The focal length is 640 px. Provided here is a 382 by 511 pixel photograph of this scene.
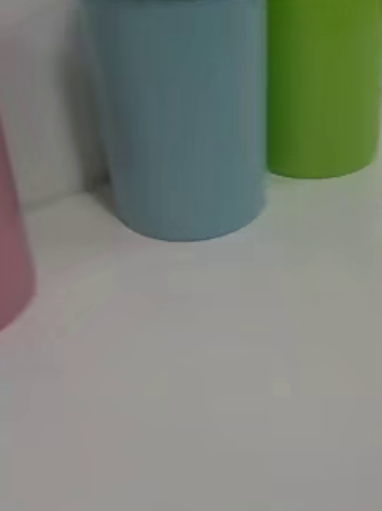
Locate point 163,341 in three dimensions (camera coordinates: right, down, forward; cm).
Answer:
(-2.0, 6.2, 48.0)

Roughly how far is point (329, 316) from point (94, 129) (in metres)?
0.31

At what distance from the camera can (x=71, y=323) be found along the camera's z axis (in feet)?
1.65

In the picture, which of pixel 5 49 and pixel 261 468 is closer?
pixel 261 468

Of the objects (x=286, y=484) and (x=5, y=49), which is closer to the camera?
(x=286, y=484)

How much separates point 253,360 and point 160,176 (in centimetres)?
17.9

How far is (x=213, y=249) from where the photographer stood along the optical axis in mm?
563

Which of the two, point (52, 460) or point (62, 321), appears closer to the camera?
point (52, 460)

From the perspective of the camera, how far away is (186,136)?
0.51m

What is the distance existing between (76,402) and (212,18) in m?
0.29

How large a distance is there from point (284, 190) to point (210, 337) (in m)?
0.21

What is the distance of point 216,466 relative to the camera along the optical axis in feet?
1.26

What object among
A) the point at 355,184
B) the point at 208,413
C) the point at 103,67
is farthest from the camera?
the point at 355,184

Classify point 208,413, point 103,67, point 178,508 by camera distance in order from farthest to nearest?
1. point 103,67
2. point 208,413
3. point 178,508

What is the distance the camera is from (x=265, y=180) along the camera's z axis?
58.6 centimetres

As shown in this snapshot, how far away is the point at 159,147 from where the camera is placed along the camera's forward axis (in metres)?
0.52

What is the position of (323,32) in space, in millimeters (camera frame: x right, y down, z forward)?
(119, -200, 548)

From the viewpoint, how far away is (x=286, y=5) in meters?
0.54

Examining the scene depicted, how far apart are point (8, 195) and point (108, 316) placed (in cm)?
11.9

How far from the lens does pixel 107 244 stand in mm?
584

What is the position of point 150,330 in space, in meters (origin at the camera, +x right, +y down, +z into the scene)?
(-0.030, 0.056, 0.489)

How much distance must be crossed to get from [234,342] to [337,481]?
13.3cm

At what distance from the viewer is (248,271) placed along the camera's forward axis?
0.53 meters
